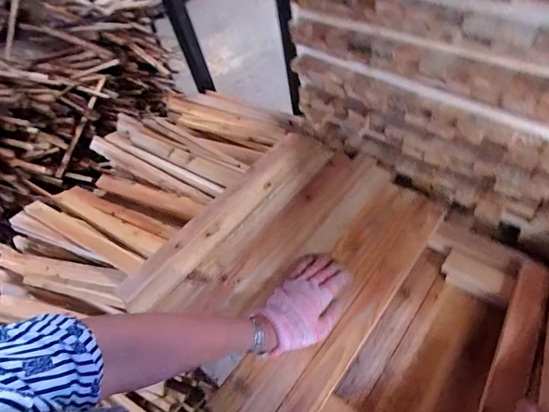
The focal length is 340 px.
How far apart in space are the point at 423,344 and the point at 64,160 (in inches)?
65.32

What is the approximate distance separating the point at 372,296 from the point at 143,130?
948 mm

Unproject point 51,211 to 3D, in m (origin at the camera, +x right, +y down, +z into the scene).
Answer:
(-0.653, 0.018, 1.016)

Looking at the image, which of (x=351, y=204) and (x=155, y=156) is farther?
(x=155, y=156)

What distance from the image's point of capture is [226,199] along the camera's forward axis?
685 millimetres

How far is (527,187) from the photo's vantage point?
547 mm

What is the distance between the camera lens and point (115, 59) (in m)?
2.110

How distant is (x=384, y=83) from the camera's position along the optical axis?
618 millimetres

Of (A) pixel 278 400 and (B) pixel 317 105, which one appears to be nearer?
(A) pixel 278 400

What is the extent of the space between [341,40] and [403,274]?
1.440 feet

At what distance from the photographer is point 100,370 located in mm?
314

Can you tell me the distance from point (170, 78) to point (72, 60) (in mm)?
581

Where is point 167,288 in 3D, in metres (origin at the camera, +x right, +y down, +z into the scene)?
(-0.180, 0.140, 0.568)

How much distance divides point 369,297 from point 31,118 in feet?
5.764

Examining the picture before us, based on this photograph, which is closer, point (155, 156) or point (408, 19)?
point (408, 19)

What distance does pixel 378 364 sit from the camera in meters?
0.519

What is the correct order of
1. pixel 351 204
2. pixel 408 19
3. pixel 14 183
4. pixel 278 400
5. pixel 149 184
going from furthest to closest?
1. pixel 14 183
2. pixel 149 184
3. pixel 351 204
4. pixel 408 19
5. pixel 278 400

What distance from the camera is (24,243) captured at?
1113 millimetres

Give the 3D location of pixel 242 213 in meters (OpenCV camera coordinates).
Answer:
(-0.061, 0.016, 0.658)

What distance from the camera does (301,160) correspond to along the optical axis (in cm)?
74.6

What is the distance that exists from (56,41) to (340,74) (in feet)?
7.363

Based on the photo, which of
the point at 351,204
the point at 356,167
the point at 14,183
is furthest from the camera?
the point at 14,183

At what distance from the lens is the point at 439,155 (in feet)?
2.037
